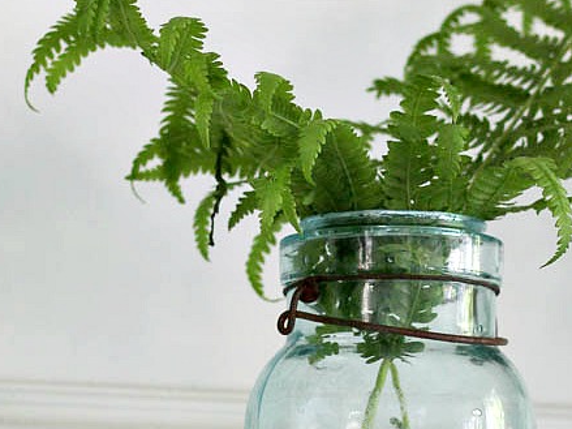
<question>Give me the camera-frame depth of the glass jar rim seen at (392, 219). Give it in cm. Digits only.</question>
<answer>96.9</answer>
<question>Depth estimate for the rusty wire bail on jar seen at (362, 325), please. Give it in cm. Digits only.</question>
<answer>96.3</answer>
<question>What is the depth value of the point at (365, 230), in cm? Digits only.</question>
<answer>97.3</answer>
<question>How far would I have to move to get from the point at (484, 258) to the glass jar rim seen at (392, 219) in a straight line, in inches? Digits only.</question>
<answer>1.6</answer>
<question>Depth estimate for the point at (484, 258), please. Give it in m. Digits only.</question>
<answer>0.988</answer>
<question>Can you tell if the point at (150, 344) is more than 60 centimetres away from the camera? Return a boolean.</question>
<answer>true</answer>
